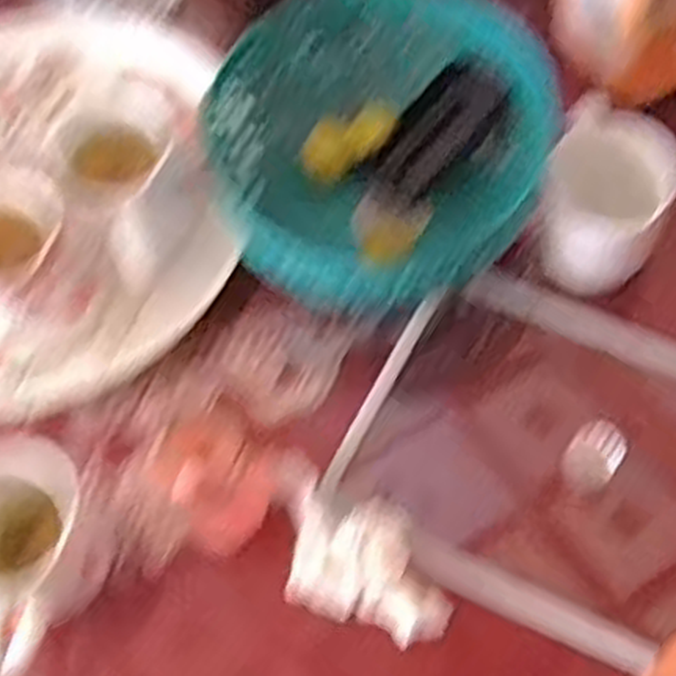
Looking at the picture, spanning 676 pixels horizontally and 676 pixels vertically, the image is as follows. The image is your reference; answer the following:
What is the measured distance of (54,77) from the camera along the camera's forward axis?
0.758 meters

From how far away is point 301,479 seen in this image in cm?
58.0

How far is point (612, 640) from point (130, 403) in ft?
1.112

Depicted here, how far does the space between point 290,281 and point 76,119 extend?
171mm

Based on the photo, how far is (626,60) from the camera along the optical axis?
654mm

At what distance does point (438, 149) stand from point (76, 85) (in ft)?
0.967

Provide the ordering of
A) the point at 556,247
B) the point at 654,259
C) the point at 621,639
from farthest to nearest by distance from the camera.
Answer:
the point at 654,259, the point at 556,247, the point at 621,639

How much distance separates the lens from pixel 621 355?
1.950ft

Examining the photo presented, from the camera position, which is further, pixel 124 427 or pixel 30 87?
pixel 30 87

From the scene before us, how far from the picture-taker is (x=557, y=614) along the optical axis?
0.519m

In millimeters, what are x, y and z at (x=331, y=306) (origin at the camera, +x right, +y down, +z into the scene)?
(-3, -19, 606)

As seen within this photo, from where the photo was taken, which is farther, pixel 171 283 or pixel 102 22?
pixel 102 22

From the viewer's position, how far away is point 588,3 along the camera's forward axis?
0.642m

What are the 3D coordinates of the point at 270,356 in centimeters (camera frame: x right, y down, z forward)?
(-4.3, 1.3, 62.7)

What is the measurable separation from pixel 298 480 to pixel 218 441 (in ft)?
0.248

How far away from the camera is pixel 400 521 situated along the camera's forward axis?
54.8 cm

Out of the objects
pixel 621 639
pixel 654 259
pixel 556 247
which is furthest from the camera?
pixel 654 259

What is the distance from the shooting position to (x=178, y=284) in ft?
2.083

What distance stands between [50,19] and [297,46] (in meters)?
0.226

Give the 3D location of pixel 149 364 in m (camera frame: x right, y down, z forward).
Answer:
(-0.122, 0.018, 0.633)

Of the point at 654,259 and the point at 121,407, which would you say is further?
the point at 654,259

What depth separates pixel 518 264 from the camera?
0.625 meters

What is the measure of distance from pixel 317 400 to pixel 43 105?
332mm
